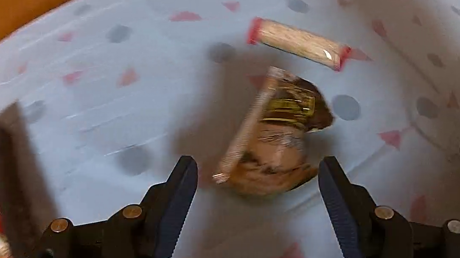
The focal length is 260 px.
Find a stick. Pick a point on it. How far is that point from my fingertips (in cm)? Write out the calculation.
Where the fingertips would meet: at (257, 159), depth ≈ 13.1 cm
Stick: at (299, 44), depth ≈ 27.1 cm
Ahead = object depth - fingertip depth = 27.1 - 13.1 = 14.0 cm
Right of the fingertips ≈ 4.5 cm
Down from the fingertips ≈ -8.4 cm
Distance = √(ahead² + right² + down²) = √(14.0² + 4.5² + (-8.4)²) = 16.9 cm
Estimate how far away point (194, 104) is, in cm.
23.7
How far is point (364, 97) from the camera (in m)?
0.253
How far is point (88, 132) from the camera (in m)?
0.208
